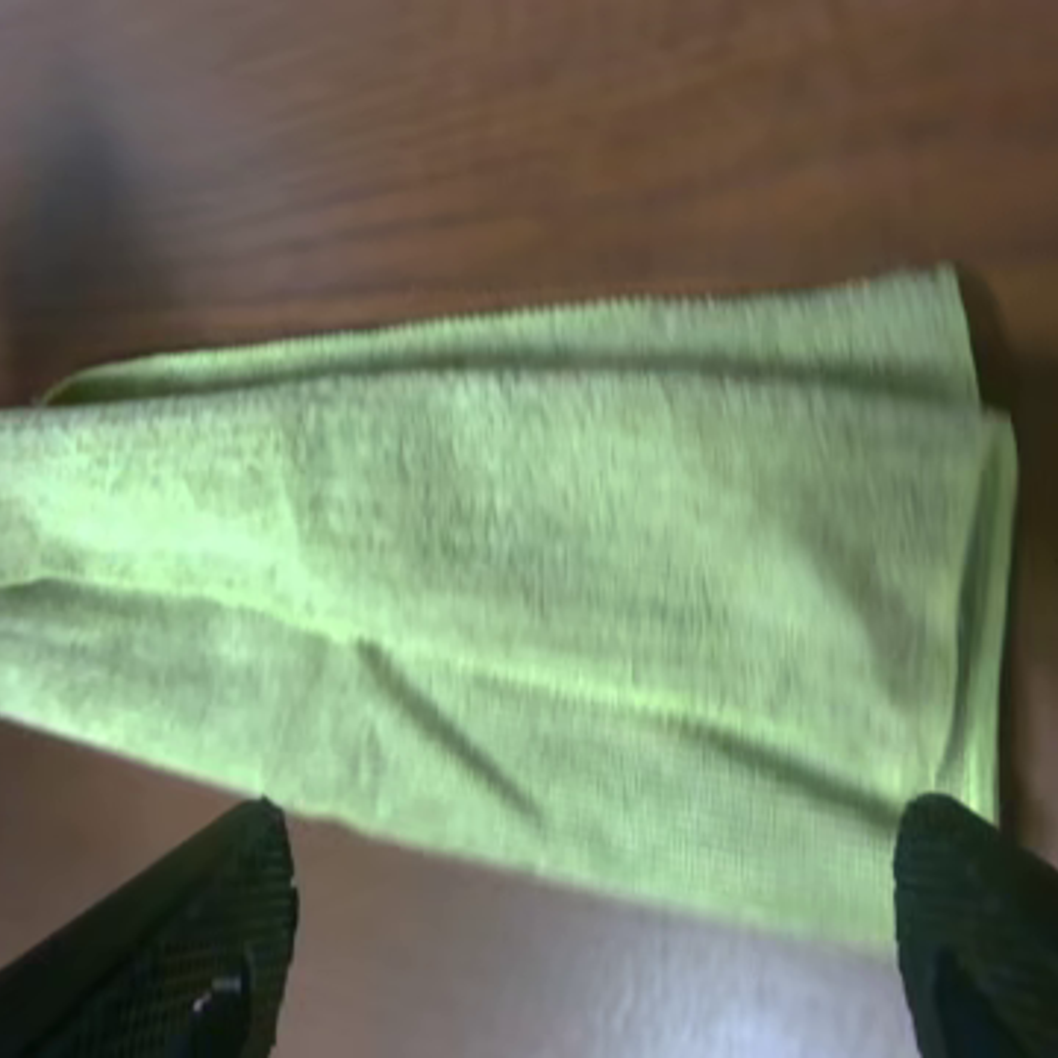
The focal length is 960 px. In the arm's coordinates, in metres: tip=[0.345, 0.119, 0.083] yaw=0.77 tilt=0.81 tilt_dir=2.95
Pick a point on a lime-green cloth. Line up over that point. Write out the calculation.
Lime-green cloth: at (518, 583)
Where the gripper would land: (821, 815)
Gap right in the image ≈ -0.063 m
Gap up in the image ≈ 0.044 m
Image right, in the arm's axes = (cos(yaw), sin(yaw)) = (cos(0.77), sin(0.77)) = (0.718, 0.696)
Image up, in the arm's axes = (-sin(yaw), cos(yaw)) = (-0.696, 0.718)
Move = gap right · image right + gap up · image up = -0.063 · (0.718, 0.696) + 0.044 · (-0.696, 0.718) = (-0.076, -0.012) m
Goal = tip + move = (0.345, 0.119) + (-0.076, -0.012) = (0.269, 0.107) m
Length of the move = √((-0.076)² + (-0.012)²) = 0.077 m
Already lined up (within 0.02 m)? 0.077 ≥ 0.02, so no
